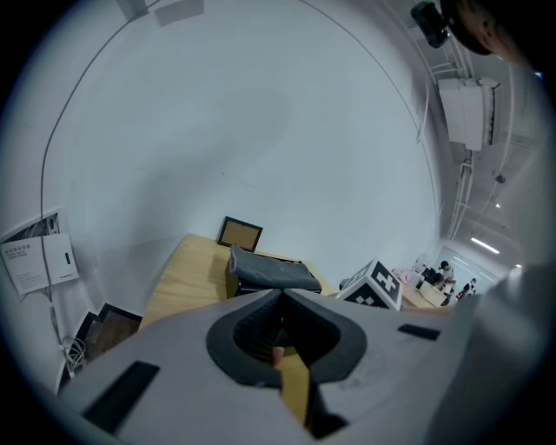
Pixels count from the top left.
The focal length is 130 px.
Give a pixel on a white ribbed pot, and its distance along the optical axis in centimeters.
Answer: white ribbed pot not found
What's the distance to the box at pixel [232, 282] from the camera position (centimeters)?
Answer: ~26.7 cm
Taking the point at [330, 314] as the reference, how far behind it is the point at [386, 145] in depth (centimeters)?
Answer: ~57.5 cm
